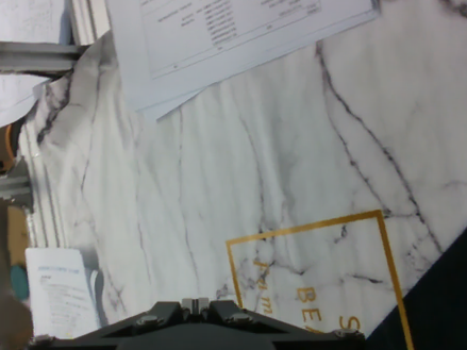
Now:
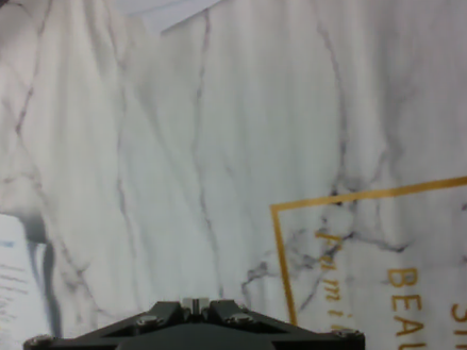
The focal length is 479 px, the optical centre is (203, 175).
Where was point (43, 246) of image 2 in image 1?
[95, 272]
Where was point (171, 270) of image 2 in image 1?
[172, 291]
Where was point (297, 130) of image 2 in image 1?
[236, 186]
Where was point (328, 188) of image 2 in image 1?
[256, 228]
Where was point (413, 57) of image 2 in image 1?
[293, 136]
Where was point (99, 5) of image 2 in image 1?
[122, 103]
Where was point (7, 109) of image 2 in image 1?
[75, 173]
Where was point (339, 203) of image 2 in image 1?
[264, 239]
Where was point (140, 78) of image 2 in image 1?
[147, 151]
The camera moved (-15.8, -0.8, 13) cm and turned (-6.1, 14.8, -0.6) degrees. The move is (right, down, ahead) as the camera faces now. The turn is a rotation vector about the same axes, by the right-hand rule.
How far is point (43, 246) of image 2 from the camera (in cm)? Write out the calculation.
Same point in image 1: (95, 272)
Lens distortion: small
Without the rotation = (95, 272) rotated by (6.1, -14.8, 0.6) degrees = (-44, 225)
Disparity in x = -44 − 43 = -87 px
Pixels from centre = -44 − 203 = -247 px
Depth = (focal length × move right − pixels from centre × move ahead) / disparity = (479 × (-15.8) − (-247) × 13) / (-87) = (-7568.2 − (-3211)) / (-87) = -4357.2 / (-87) = 50.1 cm
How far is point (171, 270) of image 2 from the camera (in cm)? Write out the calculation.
Same point in image 1: (172, 291)
Lens distortion: small
Without the rotation = (172, 291) rotated by (6.1, -14.8, 0.6) degrees = (44, 241)
Disparity in x = 44 − 171 = -127 px
Pixels from centre = 44 − 203 = -159 px
Depth = (focal length × move right − pixels from centre × move ahead) / disparity = (479 × (-15.8) − (-159) × 13) / (-127) = (-7568.2 − (-2067)) / (-127) = -5501.2 / (-127) = 43.3 cm
